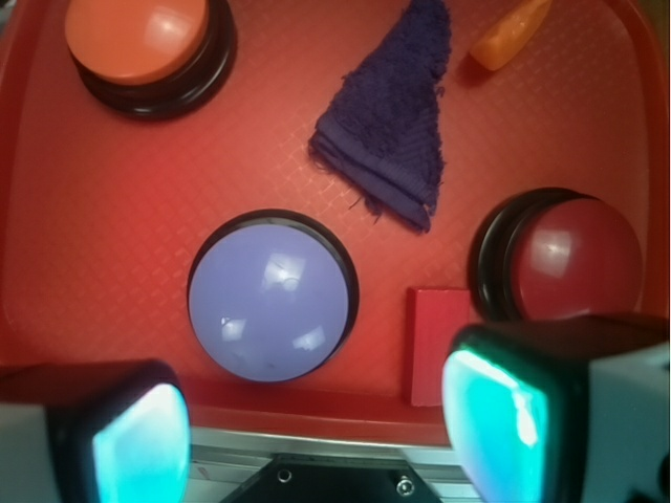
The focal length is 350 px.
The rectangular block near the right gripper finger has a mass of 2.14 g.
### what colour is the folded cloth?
dark purple

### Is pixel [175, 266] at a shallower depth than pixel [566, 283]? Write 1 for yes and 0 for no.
0

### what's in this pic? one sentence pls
A wrist-camera view of a red tray holding three domed push buttons, a dark purple cloth, a red block and a small orange piece, with two glowing gripper fingers at the bottom.

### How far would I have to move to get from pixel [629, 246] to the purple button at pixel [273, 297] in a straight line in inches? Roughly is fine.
7 in

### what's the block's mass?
2.14 g

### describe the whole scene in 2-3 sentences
A red textured tray holds orange, lavender and red domed buttons on black bases, along with a folded purple cloth, a red rectangular block and a small orange object. Two gripper fingers with glowing cyan pads come in from the bottom corners. The gripper doesn't appear to be holding anything.

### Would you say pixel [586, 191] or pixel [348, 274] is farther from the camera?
pixel [586, 191]

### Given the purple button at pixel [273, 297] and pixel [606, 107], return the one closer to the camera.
the purple button at pixel [273, 297]

